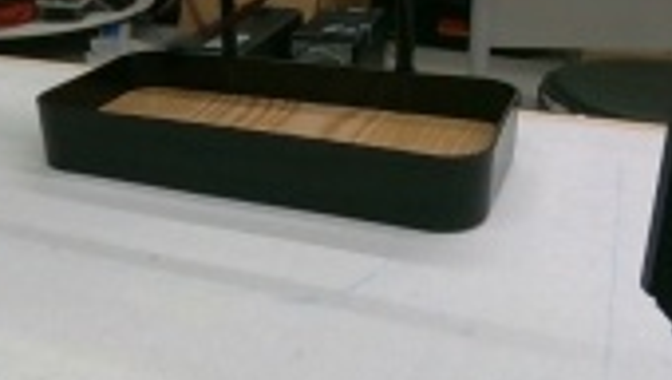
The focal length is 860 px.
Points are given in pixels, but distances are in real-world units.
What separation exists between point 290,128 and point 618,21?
5.299 ft

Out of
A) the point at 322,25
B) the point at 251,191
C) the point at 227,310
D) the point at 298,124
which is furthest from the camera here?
the point at 322,25

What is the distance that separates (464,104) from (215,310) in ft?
0.590

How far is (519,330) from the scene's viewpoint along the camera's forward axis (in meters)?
0.265

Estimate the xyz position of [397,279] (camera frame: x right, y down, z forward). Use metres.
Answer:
(0.019, 0.029, 0.290)

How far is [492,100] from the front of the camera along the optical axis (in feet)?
1.289

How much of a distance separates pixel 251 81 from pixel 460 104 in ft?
0.339

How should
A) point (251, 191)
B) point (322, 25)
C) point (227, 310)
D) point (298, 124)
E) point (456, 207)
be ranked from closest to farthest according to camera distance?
point (227, 310), point (456, 207), point (251, 191), point (298, 124), point (322, 25)

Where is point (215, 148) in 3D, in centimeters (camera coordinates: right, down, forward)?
(-4.8, -1.6, 33.7)

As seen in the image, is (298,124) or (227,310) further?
(298,124)

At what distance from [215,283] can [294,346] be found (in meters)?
0.045

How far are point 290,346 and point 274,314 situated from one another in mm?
18

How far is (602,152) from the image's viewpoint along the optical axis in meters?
0.391

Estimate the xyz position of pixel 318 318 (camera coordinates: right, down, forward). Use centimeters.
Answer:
(-0.6, 3.9, 26.7)

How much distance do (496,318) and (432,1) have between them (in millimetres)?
2534

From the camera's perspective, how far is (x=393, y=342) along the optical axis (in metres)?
0.257

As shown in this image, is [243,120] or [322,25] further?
[322,25]

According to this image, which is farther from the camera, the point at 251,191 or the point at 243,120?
the point at 243,120

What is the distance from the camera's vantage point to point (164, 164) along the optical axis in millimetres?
348

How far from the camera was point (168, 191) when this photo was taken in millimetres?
349

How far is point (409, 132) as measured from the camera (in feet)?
1.270

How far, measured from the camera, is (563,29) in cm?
187.5

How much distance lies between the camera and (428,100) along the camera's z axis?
406 millimetres
